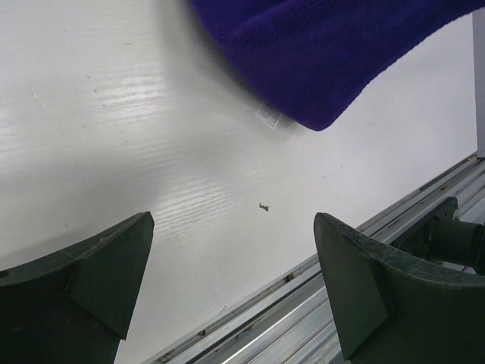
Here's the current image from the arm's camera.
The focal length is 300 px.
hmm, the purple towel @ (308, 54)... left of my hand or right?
Right
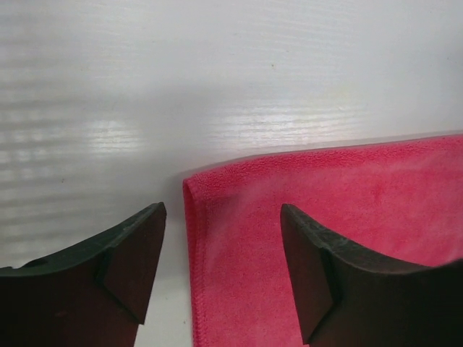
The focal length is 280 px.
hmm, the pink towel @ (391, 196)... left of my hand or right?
Right
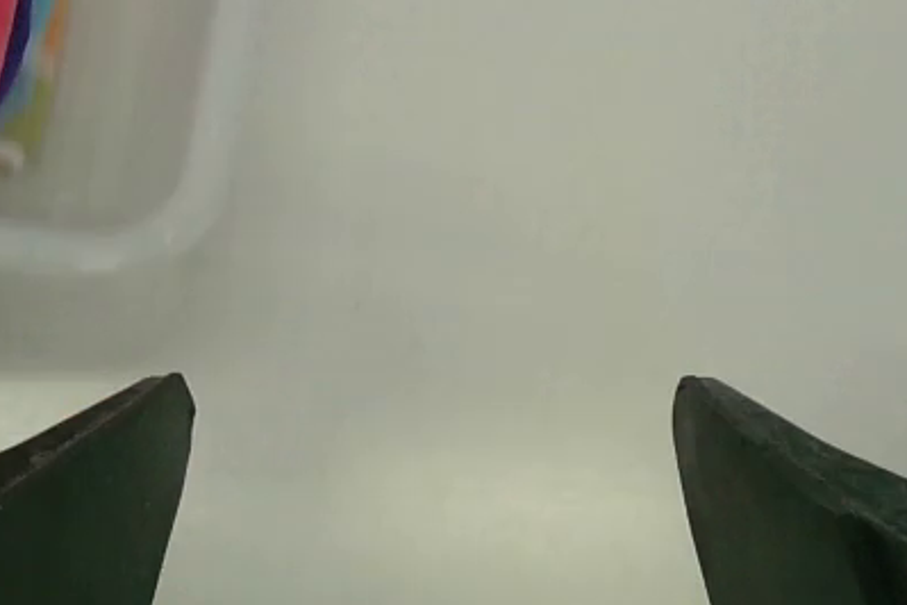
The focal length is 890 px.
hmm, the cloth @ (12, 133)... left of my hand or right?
Left
